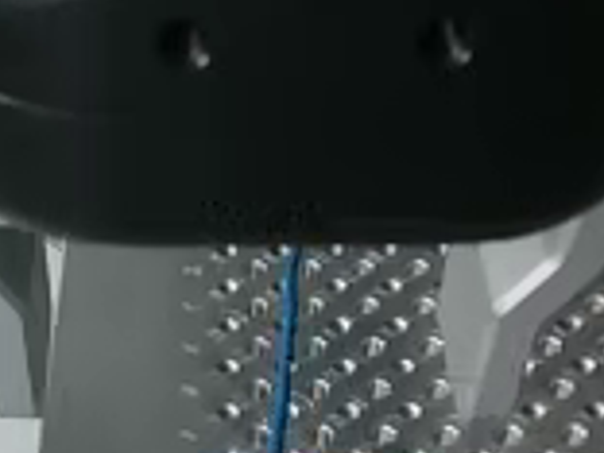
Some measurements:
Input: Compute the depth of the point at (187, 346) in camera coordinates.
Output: 41.0 cm
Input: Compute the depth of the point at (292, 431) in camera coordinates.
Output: 38.3 cm
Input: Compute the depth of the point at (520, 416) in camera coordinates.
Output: 39.3 cm
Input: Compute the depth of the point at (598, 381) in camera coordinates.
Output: 40.6 cm
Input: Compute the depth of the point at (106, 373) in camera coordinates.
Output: 39.9 cm
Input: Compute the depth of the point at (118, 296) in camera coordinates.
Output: 42.8 cm
